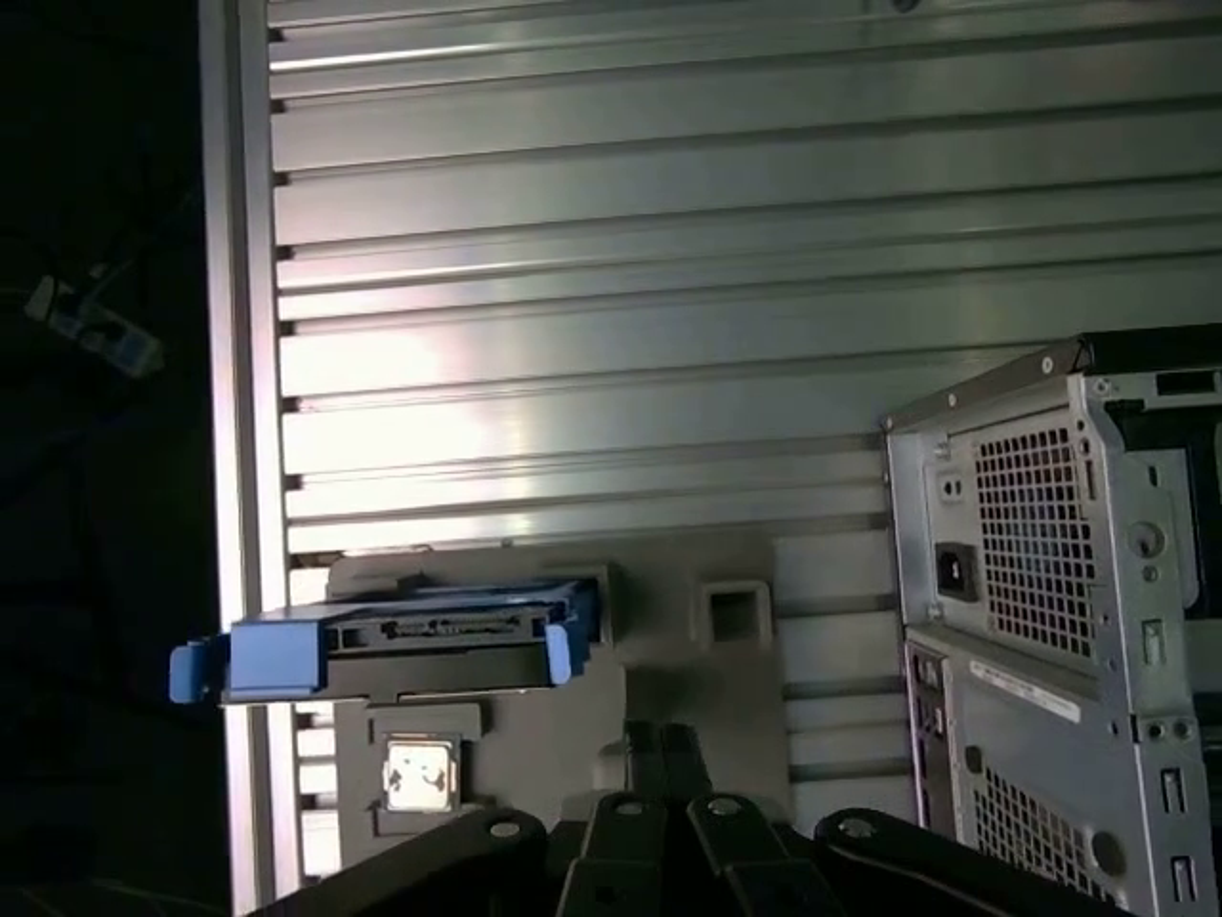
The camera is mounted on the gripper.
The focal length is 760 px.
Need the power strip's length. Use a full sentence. The true length of the power strip, not its pixel size, is 0.25 meters.
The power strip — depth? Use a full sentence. Looking through the camera, the power strip is about 1.23 meters away.
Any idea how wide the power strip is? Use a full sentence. For the power strip, the width is 0.08 meters.
